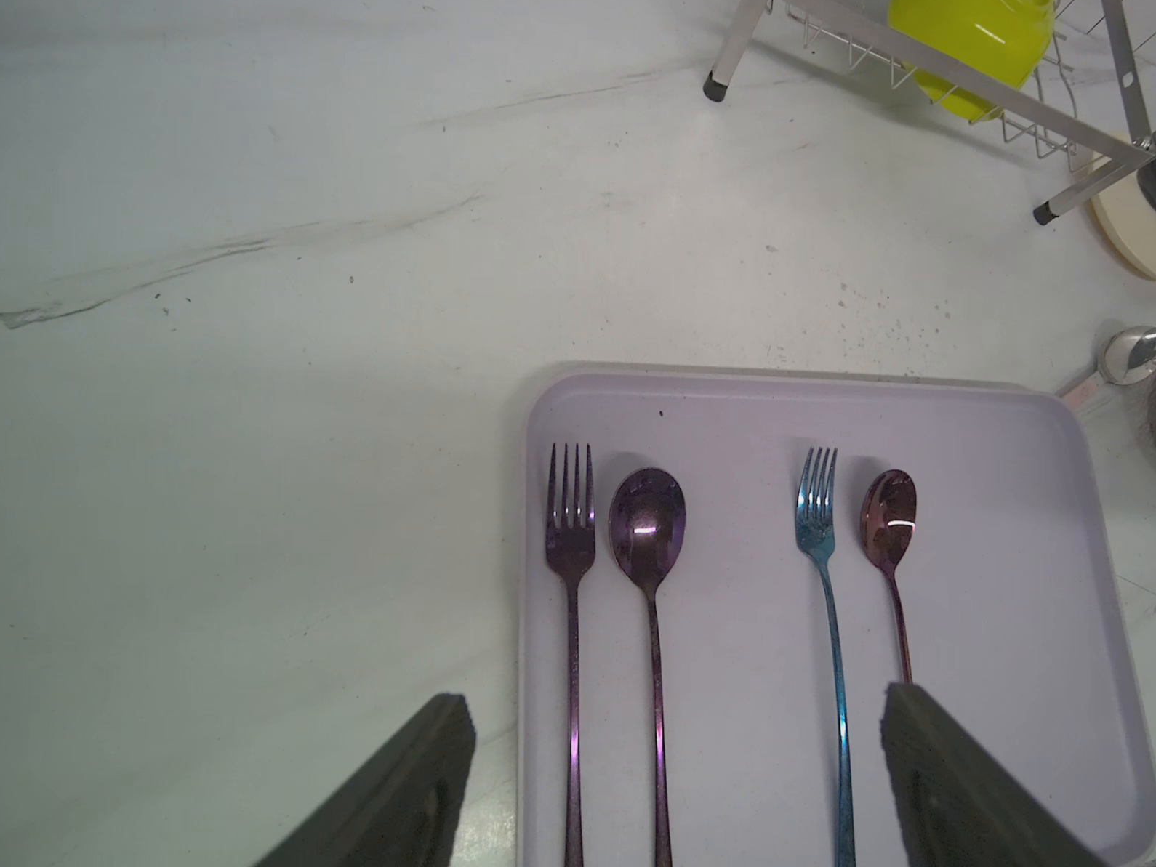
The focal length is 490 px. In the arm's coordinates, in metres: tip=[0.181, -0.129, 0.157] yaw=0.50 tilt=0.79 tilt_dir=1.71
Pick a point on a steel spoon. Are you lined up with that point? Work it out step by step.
Steel spoon: at (650, 505)
Going straight down, the gripper lands at: (539, 626)
Error right in the picture ≈ 0.048 m
Error up in the picture ≈ 0.051 m
Picture right, in the arm's axes = (cos(yaw), sin(yaw)) = (cos(0.50), sin(0.50)) = (0.878, 0.479)
Picture up, in the arm's axes = (-sin(yaw), cos(yaw)) = (-0.479, 0.878)
Move = error right × picture right + error up × picture up = 0.048 × (0.878, 0.479) + 0.051 × (-0.479, 0.878) = (0.018, 0.068) m
New position = tip + move = (0.181, -0.129) + (0.018, 0.068) = (0.199, -0.061) m
Length of the move = √(0.018² + 0.068²) = 0.070 m
Lined up (within 0.02 m)? 0.070 ≥ 0.02, so no
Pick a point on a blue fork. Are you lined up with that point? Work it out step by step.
Blue fork: at (819, 469)
Going straight down, the gripper lands at: (539, 626)
Error right in the picture ≈ 0.159 m
Error up in the picture ≈ 0.076 m
Picture right, in the arm's axes = (cos(yaw), sin(yaw)) = (cos(0.50), sin(0.50)) = (0.878, 0.479)
Picture up, in the arm's axes = (-sin(yaw), cos(yaw)) = (-0.479, 0.878)
Move = error right × picture right + error up × picture up = 0.159 × (0.878, 0.479) + 0.076 × (-0.479, 0.878) = (0.103, 0.143) m
New position = tip + move = (0.181, -0.129) + (0.103, 0.143) = (0.284, 0.014) m
Length of the move = √(0.103² + 0.143²) = 0.176 m
Lined up (within 0.02 m)? 0.176 ≥ 0.02, so no
